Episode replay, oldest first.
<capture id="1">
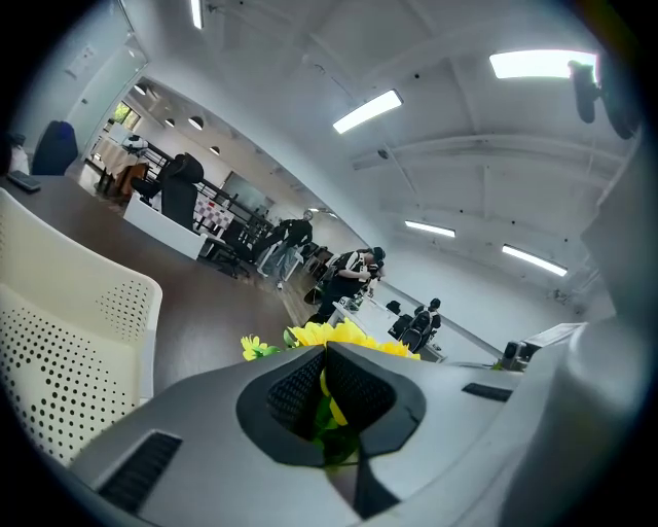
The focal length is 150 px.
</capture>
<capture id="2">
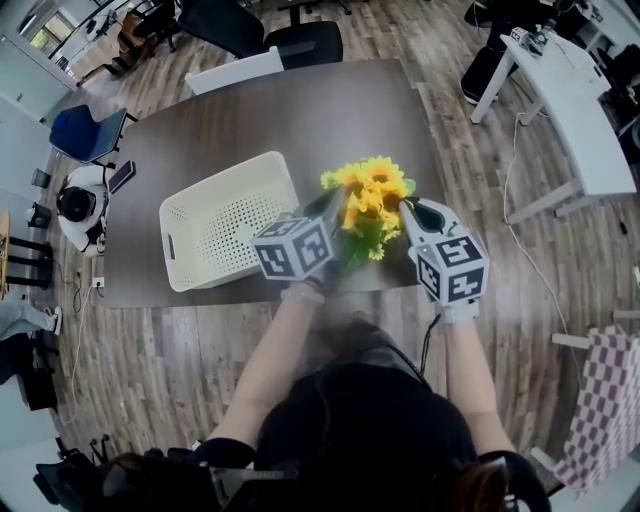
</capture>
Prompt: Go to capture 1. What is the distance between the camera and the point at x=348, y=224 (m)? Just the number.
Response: 4.07

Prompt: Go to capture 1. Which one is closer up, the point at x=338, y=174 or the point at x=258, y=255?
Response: point at x=258, y=255

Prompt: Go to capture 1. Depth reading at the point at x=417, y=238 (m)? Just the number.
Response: 4.29

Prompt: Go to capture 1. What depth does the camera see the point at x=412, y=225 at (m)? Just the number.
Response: 3.23

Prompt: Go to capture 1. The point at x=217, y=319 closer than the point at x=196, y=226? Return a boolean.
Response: True

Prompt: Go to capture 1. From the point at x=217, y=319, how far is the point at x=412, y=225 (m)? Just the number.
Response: 3.76

